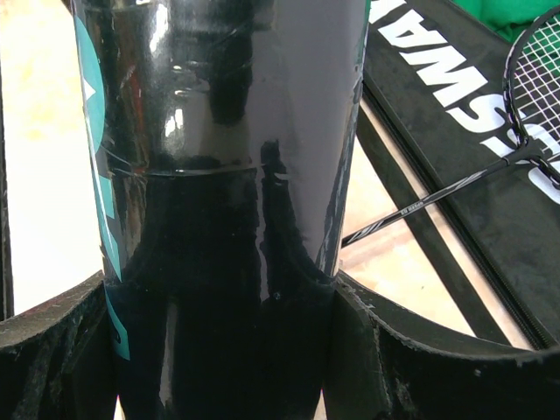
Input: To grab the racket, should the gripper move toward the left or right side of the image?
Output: Right.
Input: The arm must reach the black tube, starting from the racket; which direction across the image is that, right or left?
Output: Left.
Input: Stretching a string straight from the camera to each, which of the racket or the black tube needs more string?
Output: The racket.
